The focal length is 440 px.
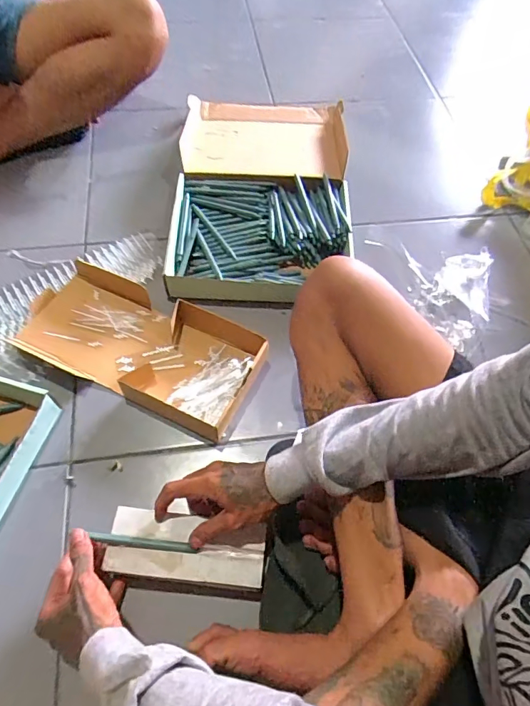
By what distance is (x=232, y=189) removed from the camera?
0.803 metres

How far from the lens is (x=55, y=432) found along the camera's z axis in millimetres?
598

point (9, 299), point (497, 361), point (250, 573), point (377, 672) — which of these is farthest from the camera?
point (9, 299)

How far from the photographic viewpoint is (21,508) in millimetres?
545

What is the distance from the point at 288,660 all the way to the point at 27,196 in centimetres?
85.4

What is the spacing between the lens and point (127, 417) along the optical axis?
615 mm

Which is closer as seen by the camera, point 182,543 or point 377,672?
point 377,672

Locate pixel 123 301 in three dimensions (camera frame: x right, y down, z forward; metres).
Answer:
(-0.225, -0.080, 0.703)

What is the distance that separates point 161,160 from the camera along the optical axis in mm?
947

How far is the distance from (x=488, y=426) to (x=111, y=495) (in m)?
0.454

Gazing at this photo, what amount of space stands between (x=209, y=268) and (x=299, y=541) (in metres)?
0.445

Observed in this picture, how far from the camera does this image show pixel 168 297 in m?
0.711

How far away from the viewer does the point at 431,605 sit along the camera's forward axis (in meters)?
0.402

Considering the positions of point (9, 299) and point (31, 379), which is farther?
point (9, 299)

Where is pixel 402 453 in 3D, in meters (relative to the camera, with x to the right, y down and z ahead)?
(0.133, 0.098, 0.418)

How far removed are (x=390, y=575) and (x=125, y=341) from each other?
486 millimetres

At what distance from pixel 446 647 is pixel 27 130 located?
3.254ft

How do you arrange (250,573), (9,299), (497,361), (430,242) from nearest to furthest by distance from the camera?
(497,361), (250,573), (9,299), (430,242)

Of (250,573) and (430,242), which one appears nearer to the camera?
(250,573)

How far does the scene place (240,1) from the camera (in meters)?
1.481

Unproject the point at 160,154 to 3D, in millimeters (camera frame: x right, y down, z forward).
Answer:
(-219, -414, 950)

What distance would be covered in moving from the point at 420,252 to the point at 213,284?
0.395 metres

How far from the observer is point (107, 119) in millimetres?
878
